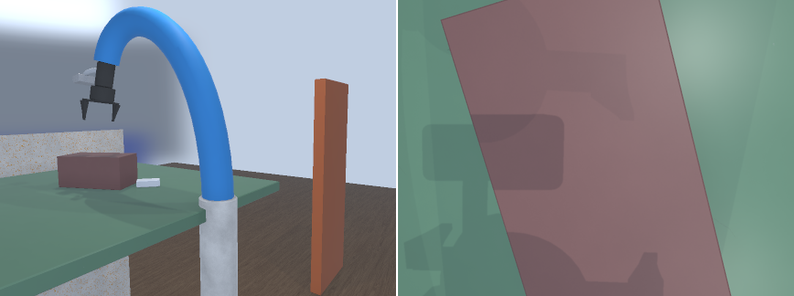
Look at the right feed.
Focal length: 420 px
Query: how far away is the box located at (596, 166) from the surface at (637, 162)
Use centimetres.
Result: approx. 2 cm
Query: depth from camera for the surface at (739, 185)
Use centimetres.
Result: approx. 32 cm
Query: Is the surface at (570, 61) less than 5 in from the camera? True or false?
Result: false
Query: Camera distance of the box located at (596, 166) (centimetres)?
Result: approx. 22 cm
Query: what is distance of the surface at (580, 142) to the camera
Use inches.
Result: approx. 9 in
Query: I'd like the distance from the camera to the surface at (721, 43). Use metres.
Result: approx. 0.31 m
